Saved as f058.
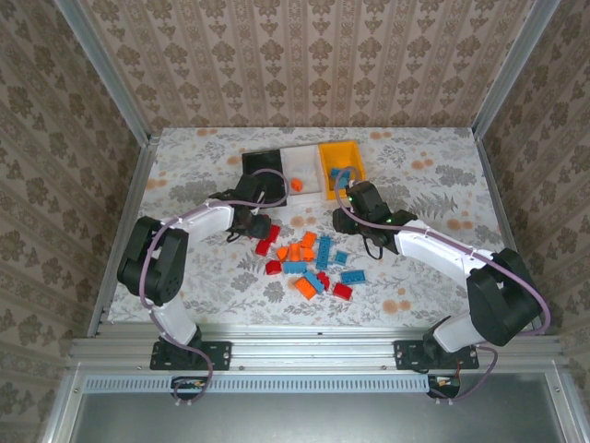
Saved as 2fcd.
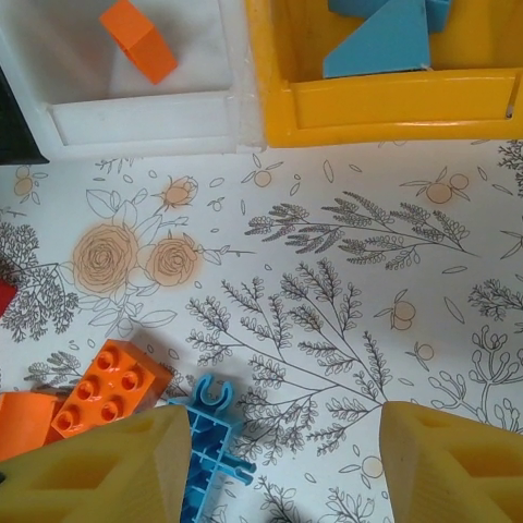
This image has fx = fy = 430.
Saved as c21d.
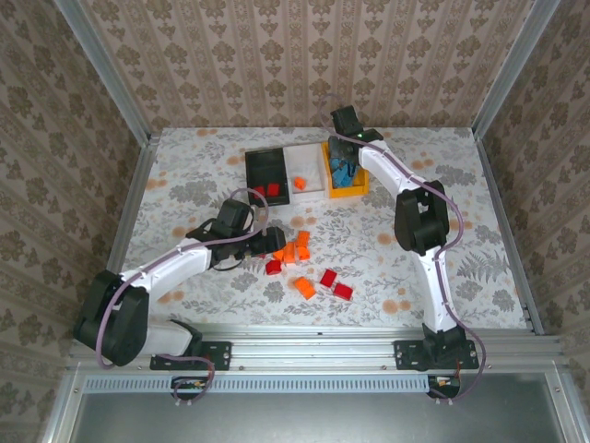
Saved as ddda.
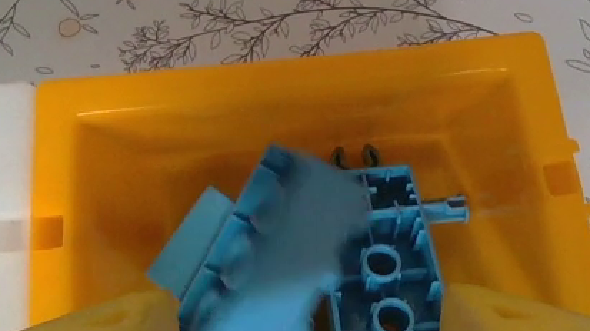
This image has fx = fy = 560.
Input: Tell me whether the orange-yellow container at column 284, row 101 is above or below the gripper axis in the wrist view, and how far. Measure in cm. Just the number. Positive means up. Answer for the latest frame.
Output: +1.6
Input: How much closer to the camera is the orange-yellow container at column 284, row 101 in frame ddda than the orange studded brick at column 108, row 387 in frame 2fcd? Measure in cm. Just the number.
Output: 6.4
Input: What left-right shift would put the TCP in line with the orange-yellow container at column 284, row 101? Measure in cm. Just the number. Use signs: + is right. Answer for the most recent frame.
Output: -0.5
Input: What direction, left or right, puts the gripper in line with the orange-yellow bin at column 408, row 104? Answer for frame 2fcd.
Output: right
